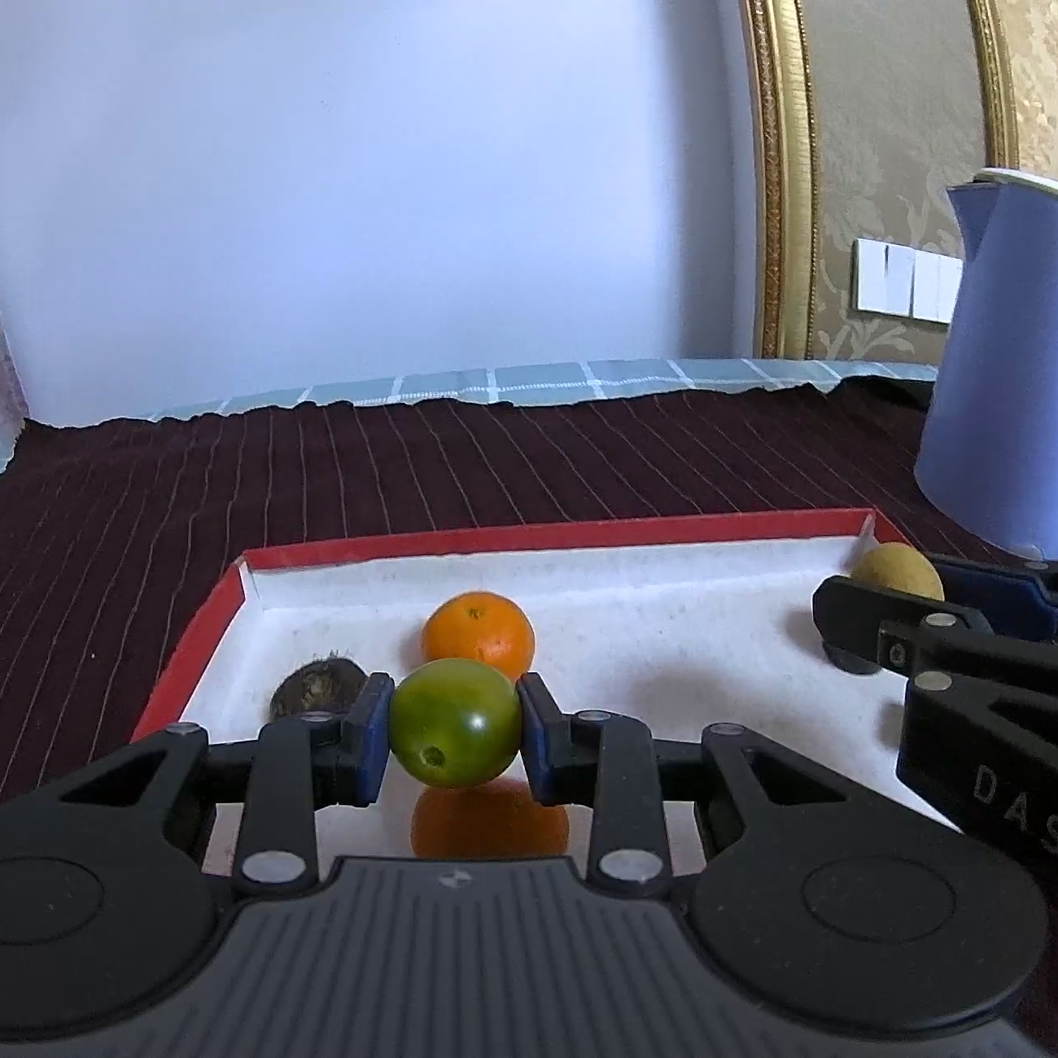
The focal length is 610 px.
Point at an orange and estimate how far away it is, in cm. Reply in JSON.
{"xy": [477, 627], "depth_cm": 21.7}
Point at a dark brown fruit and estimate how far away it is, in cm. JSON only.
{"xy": [318, 689], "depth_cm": 20.9}
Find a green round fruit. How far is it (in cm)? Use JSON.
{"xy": [453, 719], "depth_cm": 12.4}
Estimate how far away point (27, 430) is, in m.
0.55
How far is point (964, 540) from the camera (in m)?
0.27
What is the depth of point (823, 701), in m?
0.20
